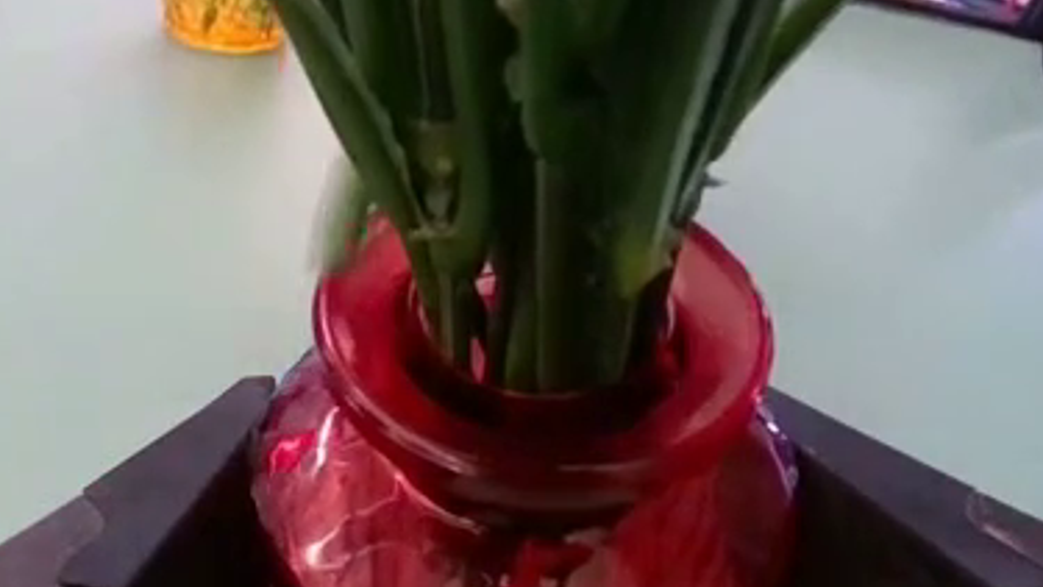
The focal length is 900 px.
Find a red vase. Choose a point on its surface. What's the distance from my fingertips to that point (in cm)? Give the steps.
Where the fingertips would meet: pixel (504, 427), depth: about 11.0 cm
Red vase: pixel (532, 541), depth: about 7.2 cm
Ahead = object depth - fingertip depth = 7.2 - 11.0 = -3.8 cm
Right of the fingertips: about -0.1 cm
Down from the fingertips: about 0.3 cm
Total distance = sqrt(ahead^2 + right^2 + down^2) = sqrt((-3.8)^2 + (-0.1)^2 + 0.3^2) = 3.8 cm
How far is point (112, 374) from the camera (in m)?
0.257
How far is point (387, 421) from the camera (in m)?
0.072
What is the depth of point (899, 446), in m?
0.295
